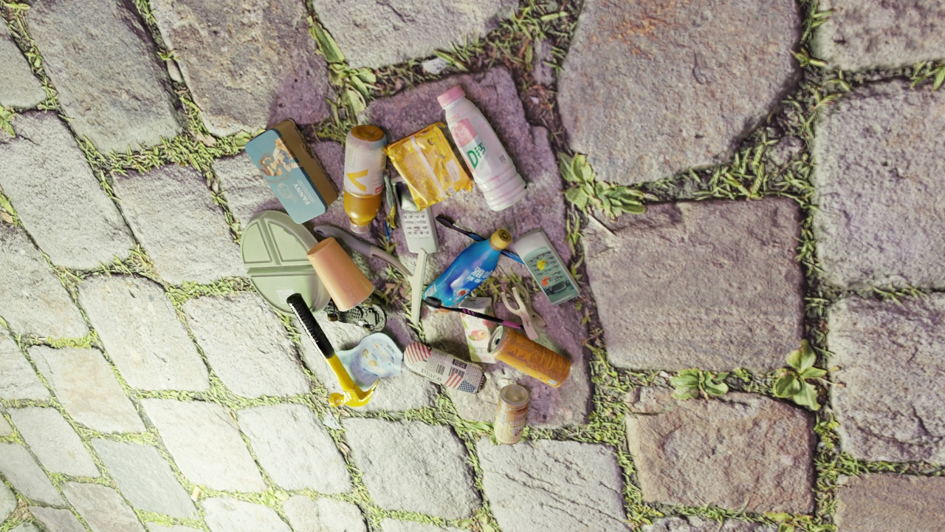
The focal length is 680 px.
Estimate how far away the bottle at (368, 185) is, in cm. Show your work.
Opposite edges: (366, 124), (361, 234)
Real span across the line of sight ~ 18.6 cm
Span in pixels = sqrt((366 - 361)**2 + (234 - 124)**2) = 110 px
Depth = focal length * real span / span in pixels = 680 * 18.6 / 110 = 115.0 cm
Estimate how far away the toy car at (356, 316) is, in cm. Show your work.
Opposite edges: (327, 304), (386, 321)
Real span across the line of sight ~ 12.1 cm
Span in pixels = sqrt((386 - 327)**2 + (321 - 304)**2) = 61 px
Depth = focal length * real span / span in pixels = 680 * 12.1 / 61 = 134.9 cm
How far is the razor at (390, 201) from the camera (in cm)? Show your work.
Opposite edges: (389, 171), (391, 242)
Real span across the line of sight ~ 12.2 cm
Span in pixels = sqrt((391 - 389)**2 + (242 - 171)**2) = 71 px
Depth = focal length * real span / span in pixels = 680 * 12.2 / 71 = 116.8 cm
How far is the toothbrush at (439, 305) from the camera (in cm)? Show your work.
Opposite edges: (424, 298), (520, 328)
Real span across the line of sight ~ 17.6 cm
Span in pixels = sqrt((520 - 424)**2 + (328 - 298)**2) = 101 px
Depth = focal length * real span / span in pixels = 680 * 17.6 / 101 = 118.5 cm
